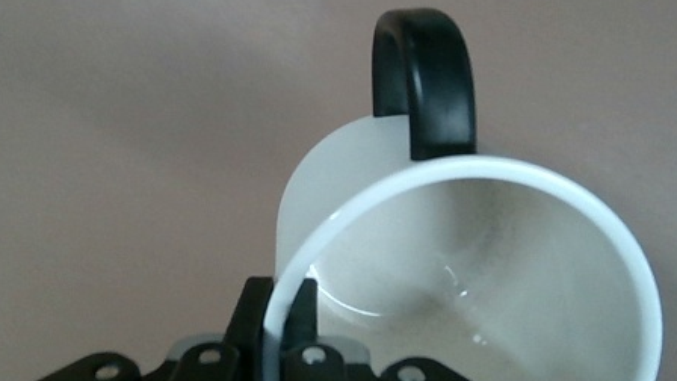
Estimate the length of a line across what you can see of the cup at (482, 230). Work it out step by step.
Actual size ≈ 8.8 cm
Edge pixels: (279, 215), (636, 243)
Size in the image = √((636 − 279)² + (243 − 215)²) = 358 px
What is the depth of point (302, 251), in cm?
13.1
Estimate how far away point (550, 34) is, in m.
0.410
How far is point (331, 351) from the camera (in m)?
0.120
